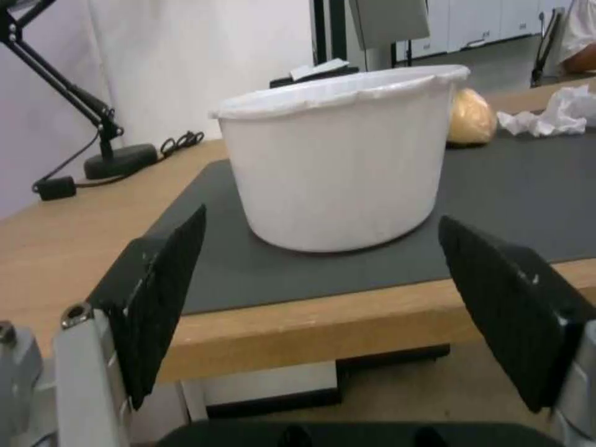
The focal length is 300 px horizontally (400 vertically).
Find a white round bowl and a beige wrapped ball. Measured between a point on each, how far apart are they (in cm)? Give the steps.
White round bowl: at (339, 154), depth ≈ 21.1 cm
Beige wrapped ball: at (470, 117), depth ≈ 40.1 cm
Offset across the image ≈ 21.3 cm
Depth offset = 40.1 − 21.1 = 19.0 cm
Straight-line distance = √(offset across the image² + depth offset²) = √(21.3² + 19.0²) = 28.5 cm
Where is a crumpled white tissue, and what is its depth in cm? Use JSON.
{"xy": [553, 112], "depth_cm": 41.3}
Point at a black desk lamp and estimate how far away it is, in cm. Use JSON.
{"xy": [108, 129], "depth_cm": 62.4}
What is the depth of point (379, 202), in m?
0.23
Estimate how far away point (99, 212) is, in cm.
43.4
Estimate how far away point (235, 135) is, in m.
0.23
